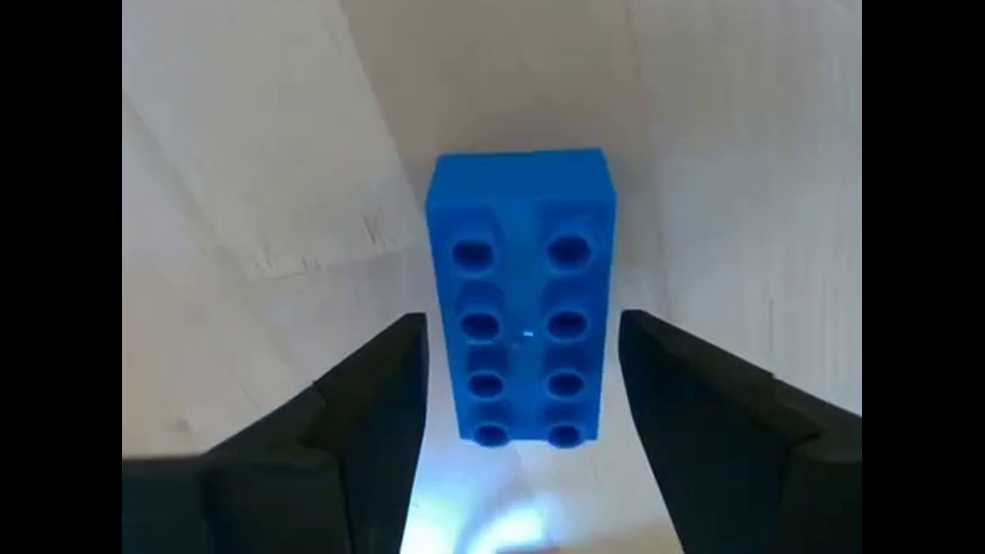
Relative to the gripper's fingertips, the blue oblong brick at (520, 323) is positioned 0.2 cm to the left, 0.7 cm up and 0.4 cm back.
